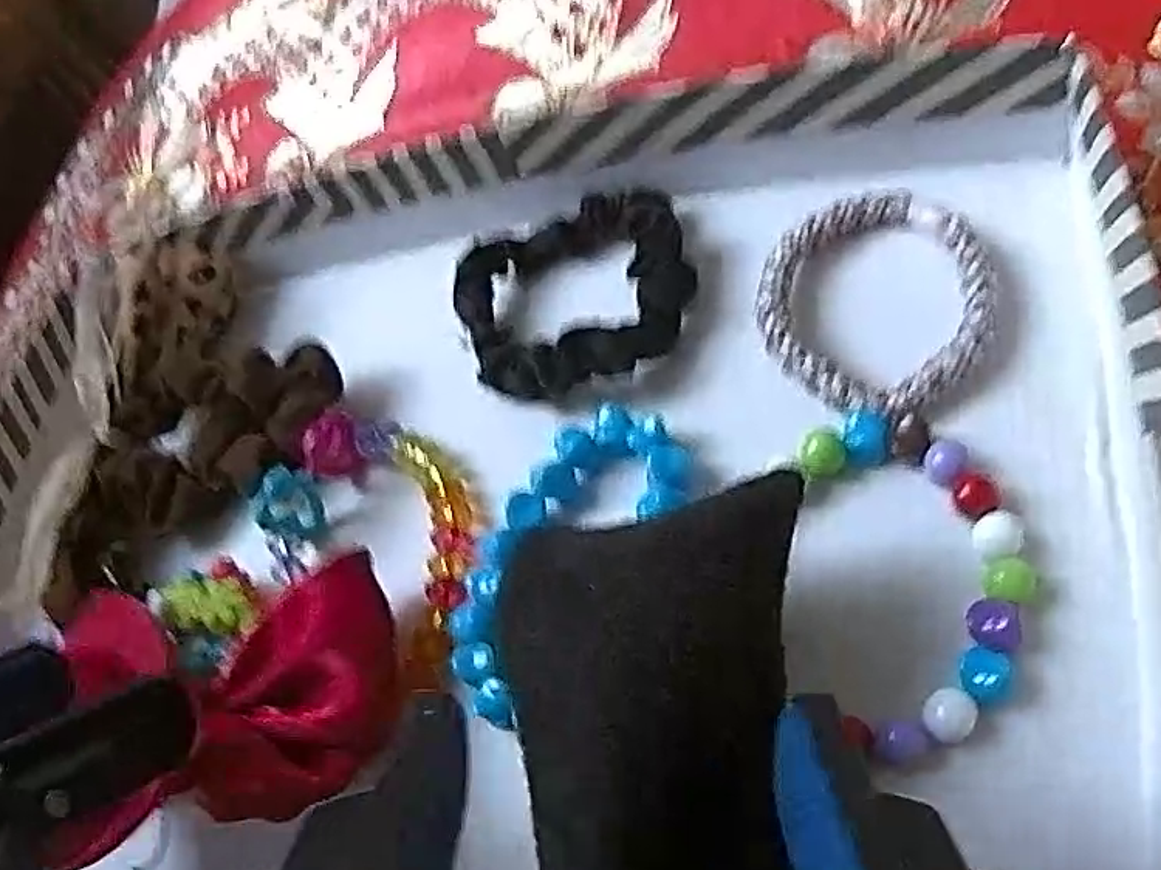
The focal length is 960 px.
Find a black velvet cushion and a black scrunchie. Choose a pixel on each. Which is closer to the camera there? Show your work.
Black velvet cushion: at (644, 649), depth ≈ 14.7 cm
Black scrunchie: at (516, 369), depth ≈ 22.6 cm
Comparison: 14.7 < 22.6
Answer: black velvet cushion
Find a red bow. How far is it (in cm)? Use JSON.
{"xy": [291, 719], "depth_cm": 18.4}
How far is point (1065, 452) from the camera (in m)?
0.173
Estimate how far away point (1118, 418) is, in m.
0.164
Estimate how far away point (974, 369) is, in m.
0.189
